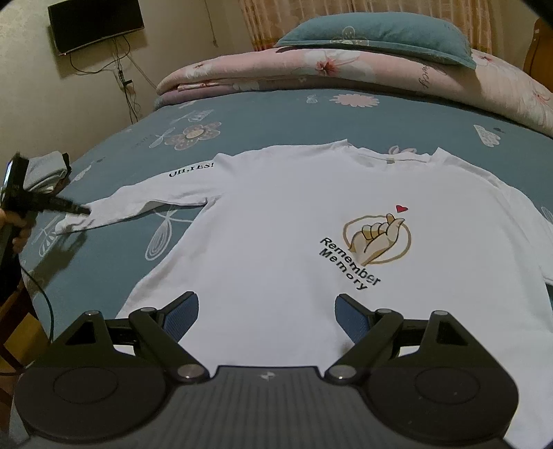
Looking through the camera, pixel [63, 312] is about 26.4 cm away.
Looking through the camera, pixel [269, 179] is about 37.9 cm away.
Looking through the camera, pixel [245, 255] is about 27.5 cm away.
